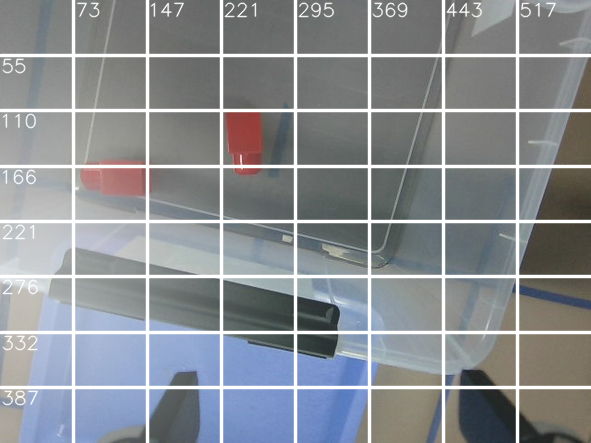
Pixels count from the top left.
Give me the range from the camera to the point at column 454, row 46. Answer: About 41.3 centimetres
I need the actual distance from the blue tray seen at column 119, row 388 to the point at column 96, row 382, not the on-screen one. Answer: About 2.5 centimetres
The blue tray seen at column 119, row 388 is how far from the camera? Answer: About 45.4 centimetres
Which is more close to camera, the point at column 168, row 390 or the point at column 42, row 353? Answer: The point at column 168, row 390
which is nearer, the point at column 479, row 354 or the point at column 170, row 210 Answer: The point at column 479, row 354
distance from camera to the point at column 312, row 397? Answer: About 46.7 centimetres
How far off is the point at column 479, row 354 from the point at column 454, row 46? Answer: About 29.1 centimetres
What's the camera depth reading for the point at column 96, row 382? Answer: About 45.2 centimetres
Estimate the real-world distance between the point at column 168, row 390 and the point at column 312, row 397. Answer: About 37.0 centimetres
